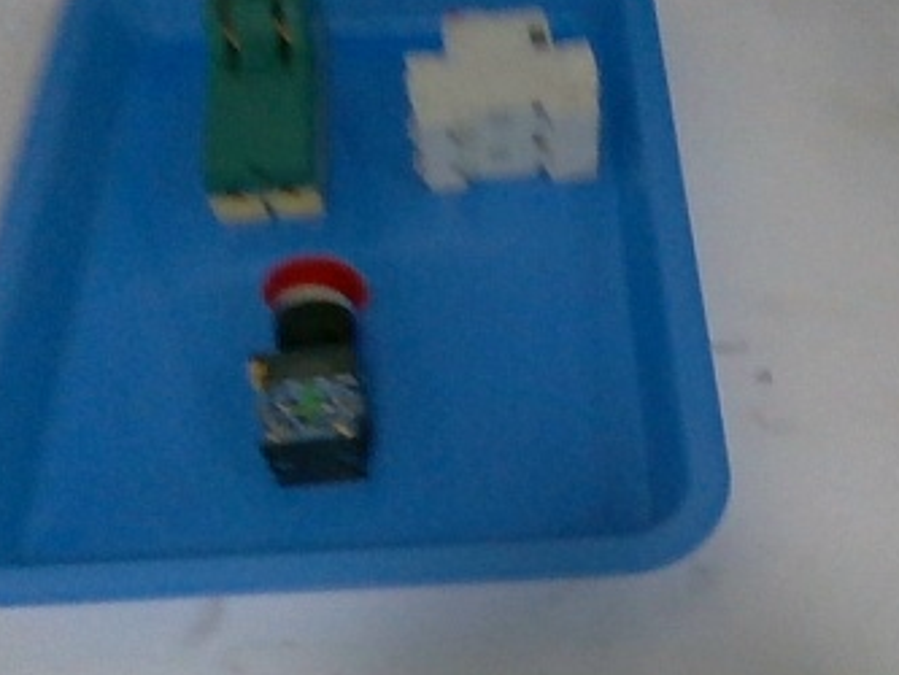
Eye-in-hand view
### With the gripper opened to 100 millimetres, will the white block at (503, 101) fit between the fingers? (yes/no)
yes

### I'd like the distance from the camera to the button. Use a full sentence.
Looking through the camera, the button is about 348 millimetres away.

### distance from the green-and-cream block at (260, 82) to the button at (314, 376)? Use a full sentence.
The button lies at a distance from the green-and-cream block at (260, 82) of about 152 millimetres.

